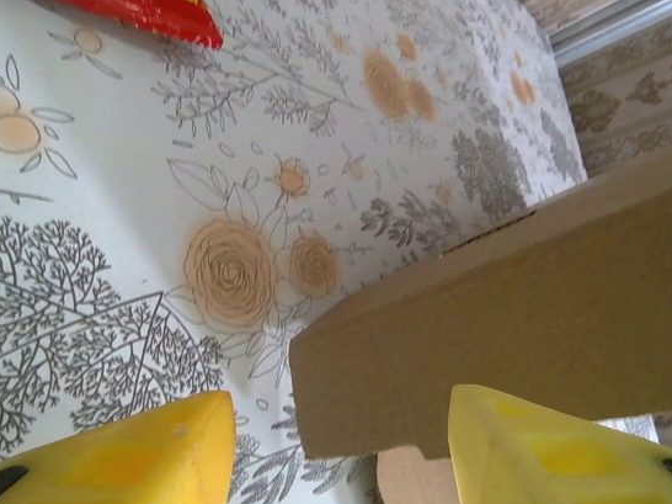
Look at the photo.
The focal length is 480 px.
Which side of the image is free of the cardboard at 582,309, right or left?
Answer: left
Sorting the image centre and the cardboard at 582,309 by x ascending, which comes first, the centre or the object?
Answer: the centre
